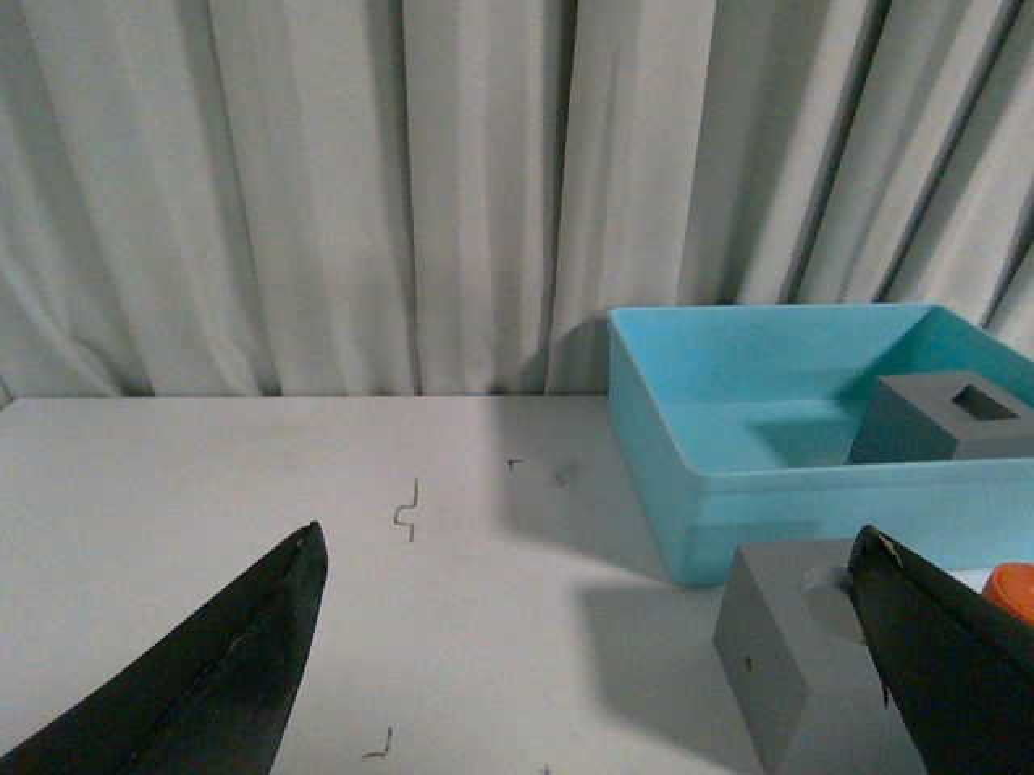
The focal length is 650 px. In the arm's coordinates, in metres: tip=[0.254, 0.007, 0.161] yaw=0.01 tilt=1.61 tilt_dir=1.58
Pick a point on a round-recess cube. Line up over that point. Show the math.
Round-recess cube: at (792, 645)
Where the gripper would land: below the image
Error right in the image ≈ 0.123 m
Error up in the image ≈ 0.127 m
Image right, in the arm's axes = (cos(yaw), sin(yaw)) = (cos(0.01), sin(0.01)) = (1.000, 0.010)
Image up, in the arm's axes = (-sin(yaw), cos(yaw)) = (-0.010, 1.000)
Move = error right × image right + error up × image up = 0.123 × (1.000, 0.010) + 0.127 × (-0.010, 1.000) = (0.122, 0.128) m
Target = tip + move = (0.254, 0.007) + (0.122, 0.128) = (0.376, 0.135) m
Length of the move = √(0.122² + 0.128²) = 0.177 m
Lined up before moving (within 0.02 m)? 0.177 ≥ 0.02, so no
